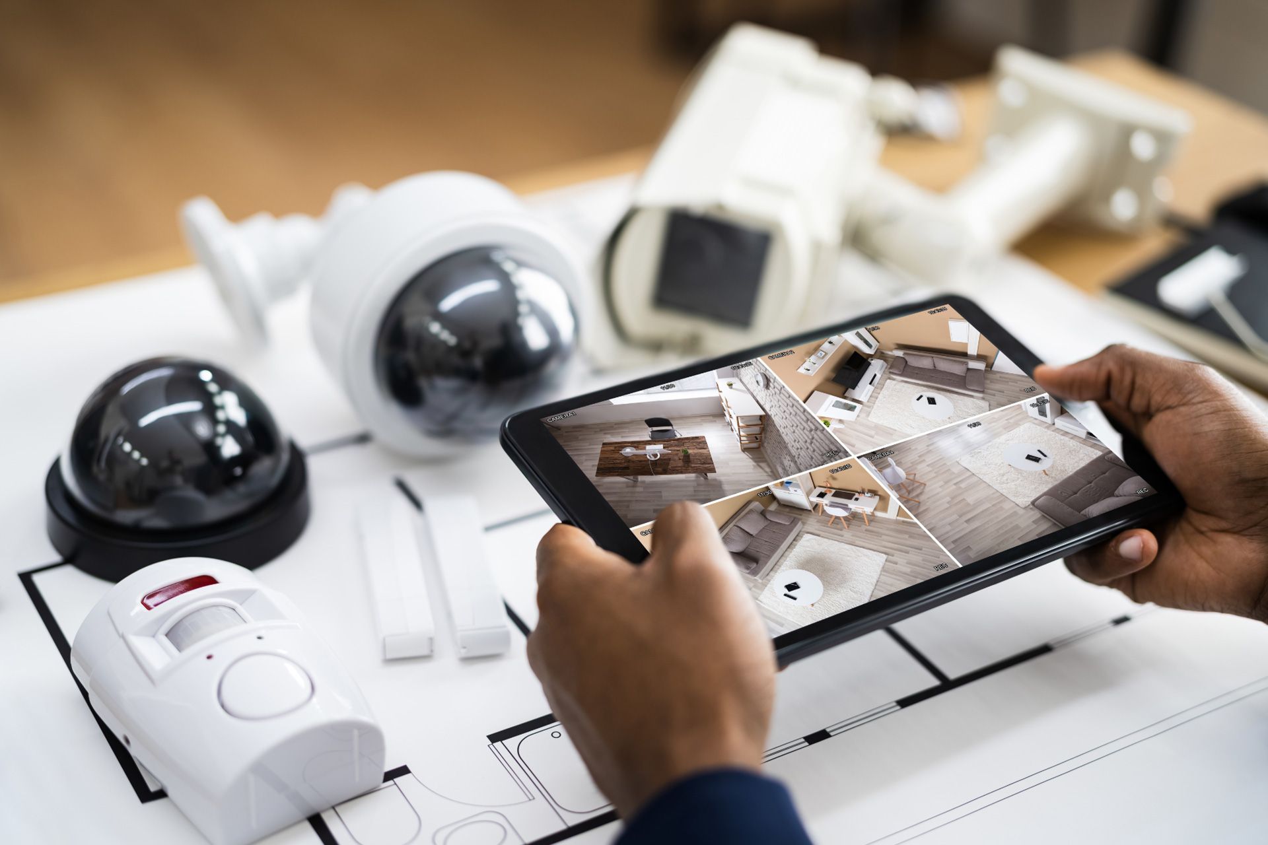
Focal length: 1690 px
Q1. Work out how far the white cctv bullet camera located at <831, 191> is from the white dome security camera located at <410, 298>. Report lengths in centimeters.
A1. I'd say 23.6 centimeters.

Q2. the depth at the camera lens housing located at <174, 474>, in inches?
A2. Close to 25.8 inches.

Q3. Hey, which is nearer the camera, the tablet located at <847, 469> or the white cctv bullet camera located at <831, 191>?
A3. It looks like the tablet is nearer.

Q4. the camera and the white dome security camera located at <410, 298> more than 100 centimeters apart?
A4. Nope

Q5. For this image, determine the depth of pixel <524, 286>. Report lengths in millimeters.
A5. It's 718 millimeters away.

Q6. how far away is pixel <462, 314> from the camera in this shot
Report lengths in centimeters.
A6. Maybe 70.2 centimeters.

